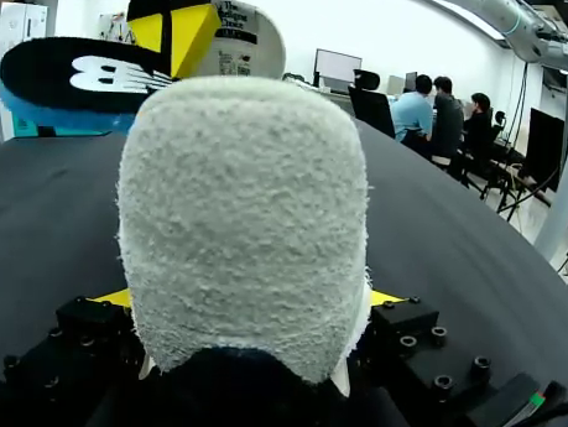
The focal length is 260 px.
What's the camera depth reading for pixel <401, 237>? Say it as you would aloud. twenty-four centimetres
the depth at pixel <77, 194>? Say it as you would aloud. twenty-one centimetres
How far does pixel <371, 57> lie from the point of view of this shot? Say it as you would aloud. two hundred eighty-eight centimetres
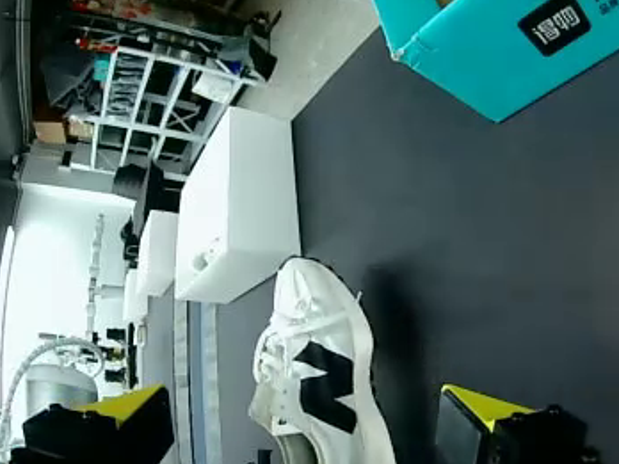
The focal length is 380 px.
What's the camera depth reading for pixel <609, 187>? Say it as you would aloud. twenty-four centimetres
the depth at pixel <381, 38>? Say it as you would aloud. fifty-five centimetres
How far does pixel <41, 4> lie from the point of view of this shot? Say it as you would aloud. two hundred eighty-four centimetres
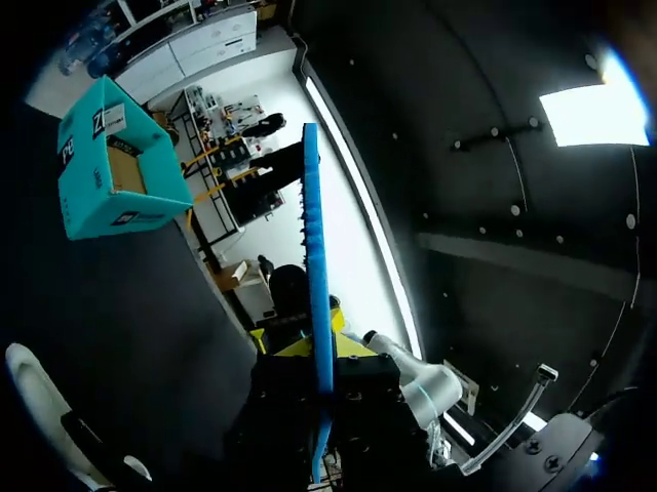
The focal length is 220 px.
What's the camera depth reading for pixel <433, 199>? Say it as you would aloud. two hundred eighty centimetres
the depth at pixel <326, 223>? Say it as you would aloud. three hundred twenty-eight centimetres
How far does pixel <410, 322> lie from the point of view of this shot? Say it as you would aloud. three hundred sixty centimetres
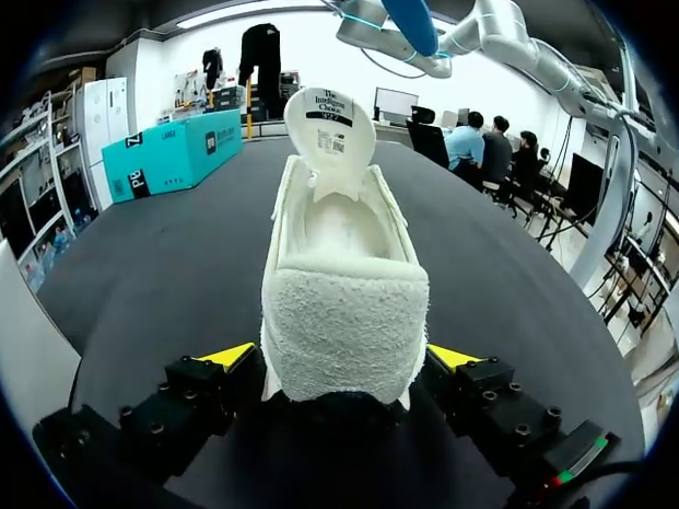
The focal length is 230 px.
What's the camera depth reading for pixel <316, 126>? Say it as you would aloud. fourteen centimetres
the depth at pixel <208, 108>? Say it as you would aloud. two hundred seven centimetres
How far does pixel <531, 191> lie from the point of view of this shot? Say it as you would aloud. two hundred twenty-nine centimetres
